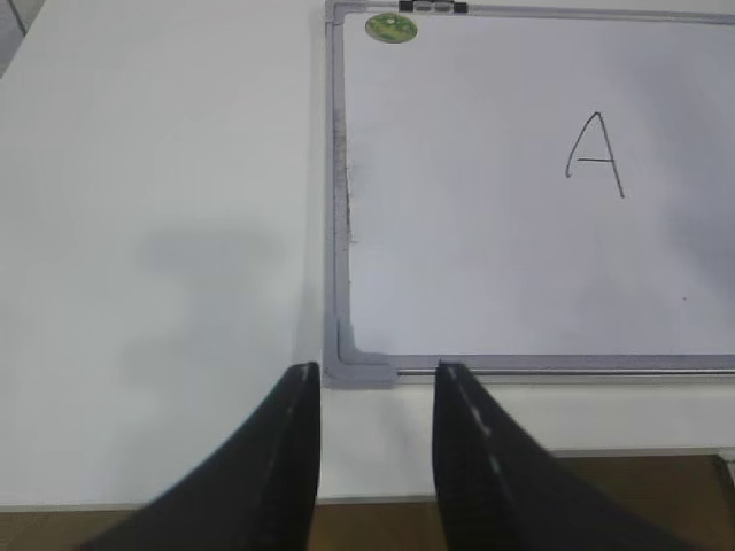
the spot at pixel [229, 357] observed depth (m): 0.37
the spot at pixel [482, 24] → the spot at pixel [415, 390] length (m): 0.42
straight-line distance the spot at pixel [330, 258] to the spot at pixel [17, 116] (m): 0.31
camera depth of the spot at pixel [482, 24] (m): 0.60
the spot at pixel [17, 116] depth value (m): 0.49
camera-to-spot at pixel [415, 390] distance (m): 0.36
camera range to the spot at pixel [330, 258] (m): 0.42
